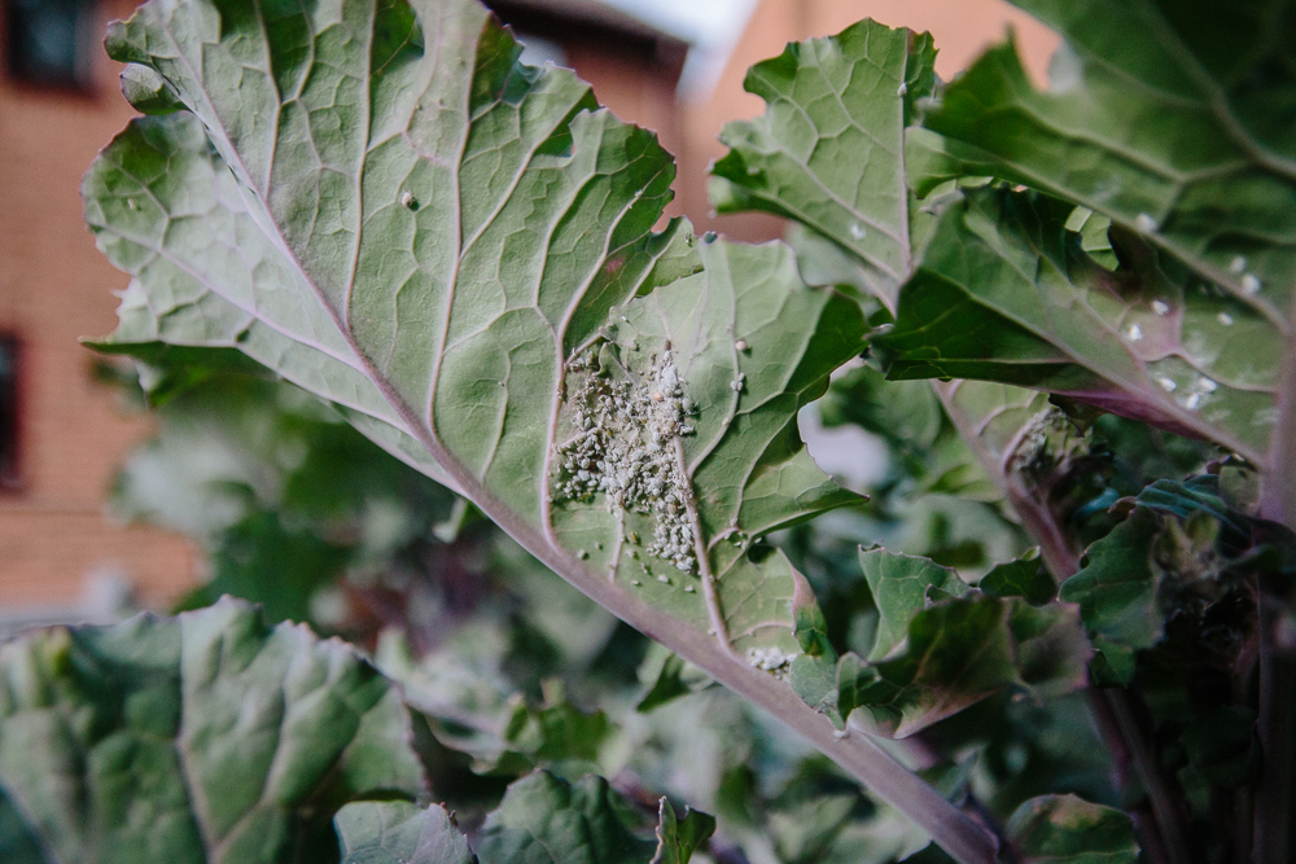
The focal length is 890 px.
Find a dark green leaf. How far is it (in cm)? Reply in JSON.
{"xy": [1082, 324], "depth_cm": 20.6}
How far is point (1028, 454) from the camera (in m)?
0.268
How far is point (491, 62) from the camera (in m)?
0.224
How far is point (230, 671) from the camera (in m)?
0.231
